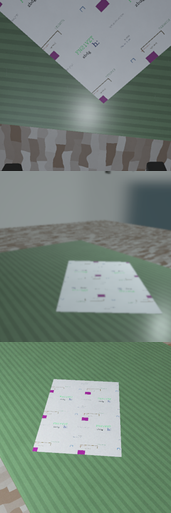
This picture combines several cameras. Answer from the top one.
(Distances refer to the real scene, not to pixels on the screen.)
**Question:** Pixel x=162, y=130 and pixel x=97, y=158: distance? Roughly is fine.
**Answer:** Roughly 86 cm.

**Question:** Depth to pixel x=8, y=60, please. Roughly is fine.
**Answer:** 41 cm from the camera.

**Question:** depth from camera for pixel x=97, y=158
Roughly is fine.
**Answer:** It's roughly 125 cm from the lens.

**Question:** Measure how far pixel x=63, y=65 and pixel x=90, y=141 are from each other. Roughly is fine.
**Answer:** The distance is about 86 cm.

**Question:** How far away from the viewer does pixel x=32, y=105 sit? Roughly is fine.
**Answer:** That's 44 cm.

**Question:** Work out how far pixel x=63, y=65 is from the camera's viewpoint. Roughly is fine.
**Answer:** 40 cm.

